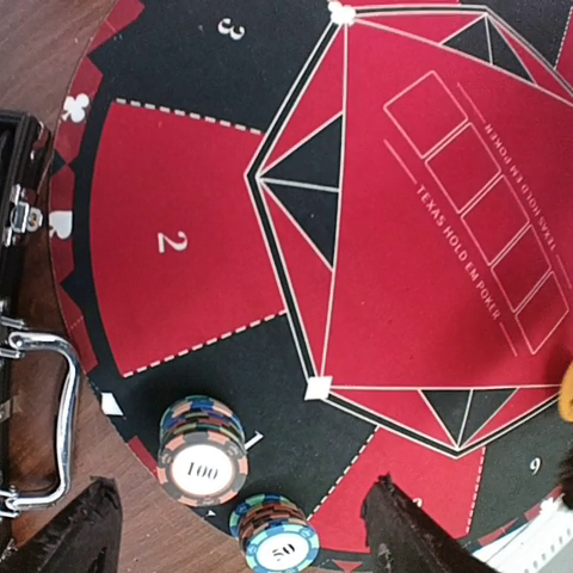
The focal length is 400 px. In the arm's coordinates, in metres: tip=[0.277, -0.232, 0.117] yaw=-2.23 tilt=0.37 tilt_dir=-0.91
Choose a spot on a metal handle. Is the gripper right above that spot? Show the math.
Metal handle: pixel (22, 340)
Where the gripper would land: (225, 385)
Offset right in the image ≈ -0.094 m
Offset up in the image ≈ 0.027 m
Image right, in the arm's axes = (cos(yaw), sin(yaw)) = (cos(-2.23), sin(-2.23)) = (-0.612, -0.790)
Image up, in the arm's axes = (-sin(yaw), cos(yaw)) = (0.790, -0.612)
Move = offset right · image right + offset up · image up = -0.094 · (-0.612, -0.790) + 0.027 · (0.790, -0.612) = (0.079, 0.058) m
Goal = tip + move = (0.277, -0.232) + (0.079, 0.058) = (0.356, -0.174) m
Length of the move = √(0.079² + 0.058²) = 0.098 m
Lined up (within 0.02 m)? 0.098 ≥ 0.02, so no
